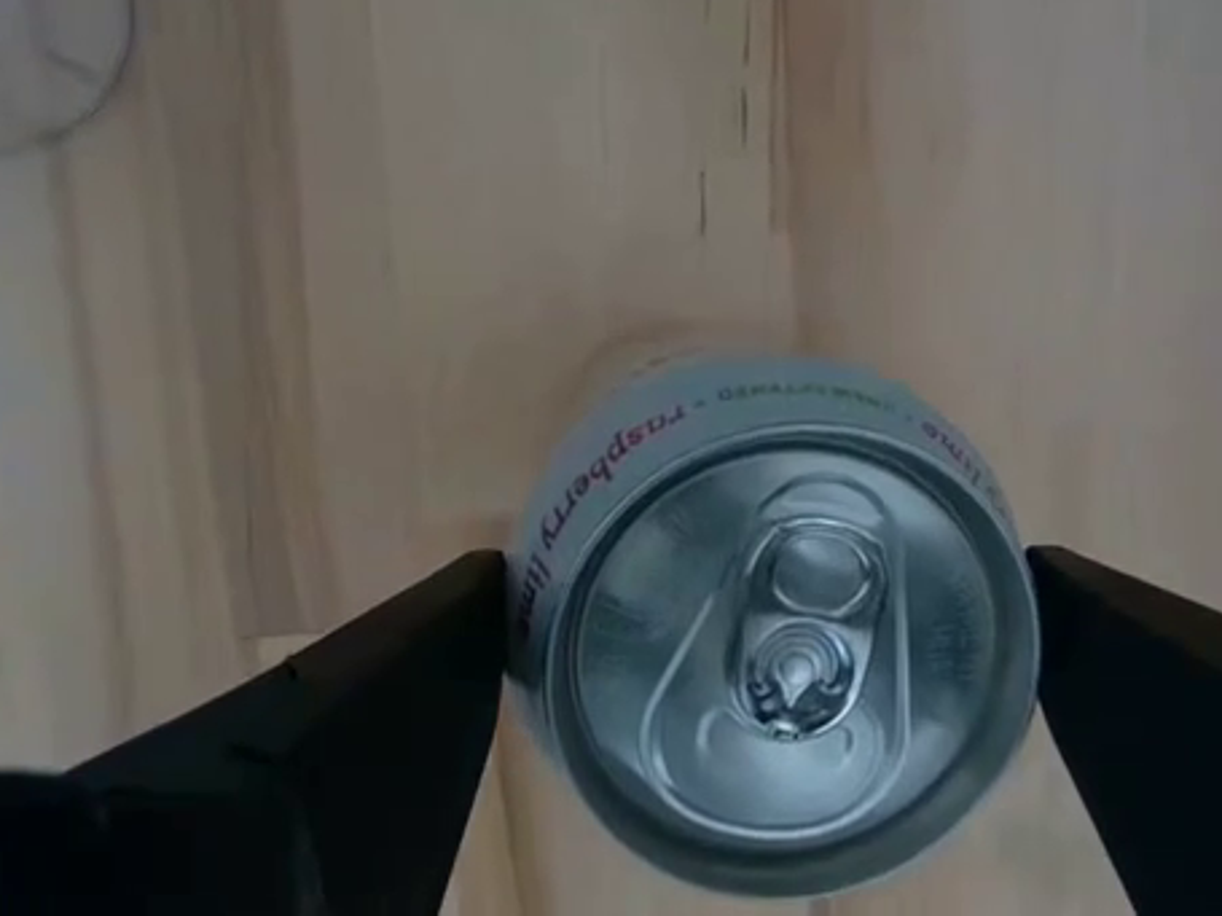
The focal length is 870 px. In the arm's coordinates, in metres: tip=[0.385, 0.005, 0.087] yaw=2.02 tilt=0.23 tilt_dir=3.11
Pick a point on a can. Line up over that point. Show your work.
Can: pixel (772, 624)
Where the gripper would land: (753, 591)
Error right in the picture: about 0.002 m
Error up in the picture: about -0.004 m
Picture right, in the arm's axes = (cos(yaw), sin(yaw)) = (cos(2.02), sin(2.02)) = (-0.434, 0.901)
Picture up, in the arm's axes = (-sin(yaw), cos(yaw)) = (-0.901, -0.434)
Move = error right * picture right + error up * picture up = 0.002 * (-0.434, 0.901) + (-0.004) * (-0.901, -0.434) = (0.003, 0.004) m
Goal = tip + move = (0.385, 0.005) + (0.003, 0.004) = (0.388, 0.009) m
Distance to move = sqrt(0.003^2 + 0.004^2) = 0.005 m
Lined up to begin with (within 0.02 m)? 0.005 < 0.02, so yes
